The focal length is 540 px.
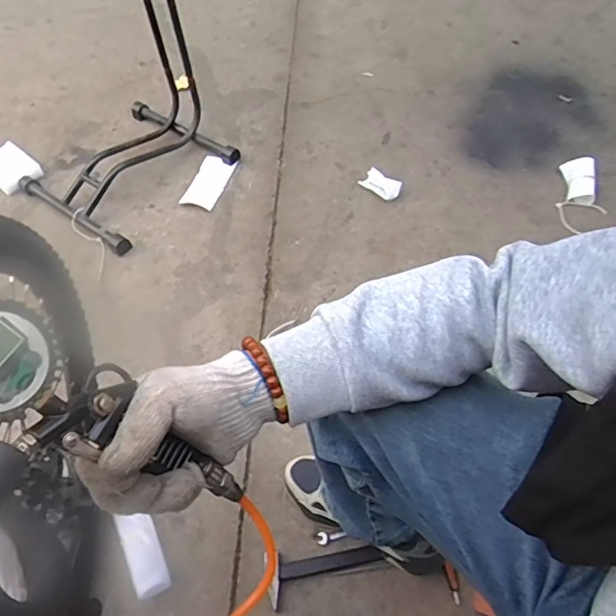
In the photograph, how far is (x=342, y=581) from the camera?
34.45 inches

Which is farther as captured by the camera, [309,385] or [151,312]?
[151,312]

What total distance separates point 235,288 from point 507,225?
2.239ft

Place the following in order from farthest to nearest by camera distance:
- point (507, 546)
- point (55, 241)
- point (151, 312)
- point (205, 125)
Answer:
point (205, 125)
point (55, 241)
point (151, 312)
point (507, 546)

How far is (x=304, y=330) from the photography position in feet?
1.462

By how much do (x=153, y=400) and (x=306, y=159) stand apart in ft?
3.976

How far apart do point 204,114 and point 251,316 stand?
2.409 feet

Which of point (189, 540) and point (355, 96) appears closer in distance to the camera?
point (189, 540)

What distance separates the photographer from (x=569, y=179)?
53.74 inches

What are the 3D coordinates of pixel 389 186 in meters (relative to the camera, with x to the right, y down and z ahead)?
(0.209, -0.313, 1.384)

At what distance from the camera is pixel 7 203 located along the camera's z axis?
56.24 inches

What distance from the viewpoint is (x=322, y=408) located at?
0.442 meters

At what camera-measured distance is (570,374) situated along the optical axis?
375 mm

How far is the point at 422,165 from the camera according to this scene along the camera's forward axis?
143.8 cm

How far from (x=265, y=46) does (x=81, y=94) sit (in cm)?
62.4

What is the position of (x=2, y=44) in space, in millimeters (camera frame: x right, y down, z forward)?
(-1073, -926, 1887)

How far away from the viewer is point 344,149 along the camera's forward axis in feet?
4.955

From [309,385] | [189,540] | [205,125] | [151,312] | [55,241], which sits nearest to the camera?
[309,385]

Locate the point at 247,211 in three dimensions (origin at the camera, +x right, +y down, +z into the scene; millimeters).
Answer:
(-156, -248, 1377)

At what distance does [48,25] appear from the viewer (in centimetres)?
194.2

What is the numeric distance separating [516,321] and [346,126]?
4.181ft

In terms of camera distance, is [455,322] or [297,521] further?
[297,521]

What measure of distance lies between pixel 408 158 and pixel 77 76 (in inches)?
43.66
